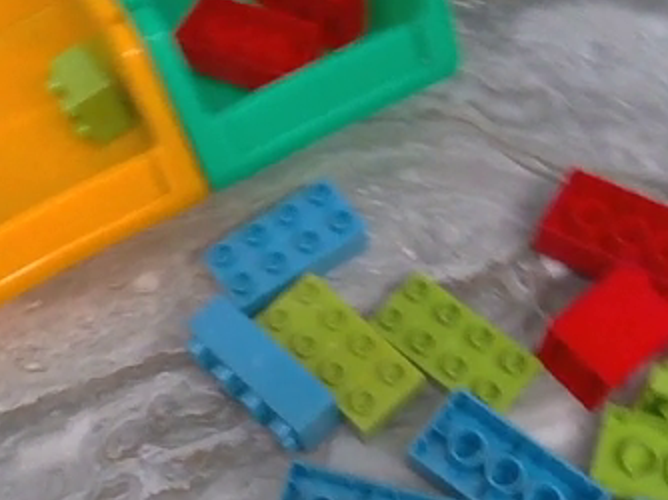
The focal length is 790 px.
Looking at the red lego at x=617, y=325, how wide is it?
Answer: 46 mm.
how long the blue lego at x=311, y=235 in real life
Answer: 62 mm.
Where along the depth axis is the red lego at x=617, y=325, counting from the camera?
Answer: 280 mm.
